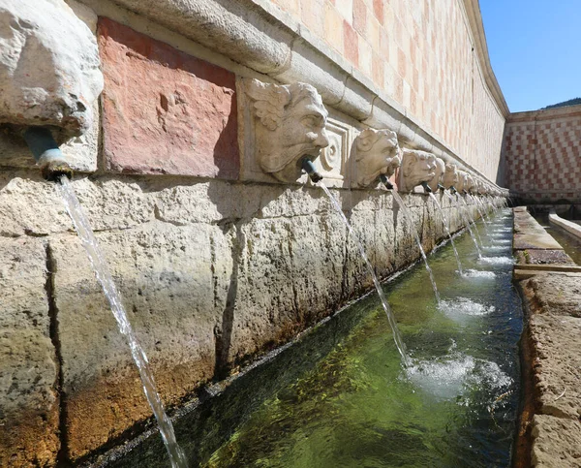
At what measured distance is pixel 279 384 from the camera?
63.3 inches

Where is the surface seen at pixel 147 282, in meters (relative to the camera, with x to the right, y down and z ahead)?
(-0.46, 0.16, 1.25)

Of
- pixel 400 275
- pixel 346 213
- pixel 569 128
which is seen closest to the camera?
pixel 346 213

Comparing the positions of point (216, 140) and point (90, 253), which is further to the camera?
point (216, 140)

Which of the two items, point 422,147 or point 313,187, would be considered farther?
point 422,147

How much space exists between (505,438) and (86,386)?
49.4 inches

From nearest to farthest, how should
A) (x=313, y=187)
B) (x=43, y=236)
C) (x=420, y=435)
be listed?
(x=43, y=236)
(x=420, y=435)
(x=313, y=187)

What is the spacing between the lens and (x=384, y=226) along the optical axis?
133 inches

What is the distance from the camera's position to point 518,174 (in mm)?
18891

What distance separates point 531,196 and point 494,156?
3933 mm

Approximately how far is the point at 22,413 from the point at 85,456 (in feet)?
0.83

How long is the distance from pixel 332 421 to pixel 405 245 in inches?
111

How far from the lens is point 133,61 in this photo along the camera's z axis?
3.98 ft

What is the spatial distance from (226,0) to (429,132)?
3677 mm

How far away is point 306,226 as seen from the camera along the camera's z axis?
7.04 ft

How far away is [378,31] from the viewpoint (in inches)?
127

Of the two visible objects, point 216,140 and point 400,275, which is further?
point 400,275

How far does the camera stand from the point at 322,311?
90.7 inches

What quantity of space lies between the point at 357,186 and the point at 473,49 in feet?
29.6

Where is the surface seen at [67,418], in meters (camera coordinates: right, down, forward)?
(-0.60, 0.50, 1.04)

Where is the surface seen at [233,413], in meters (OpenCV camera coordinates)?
(-0.21, 0.65, 1.40)

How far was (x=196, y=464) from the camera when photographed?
115 cm

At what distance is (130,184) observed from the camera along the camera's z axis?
1.20 metres
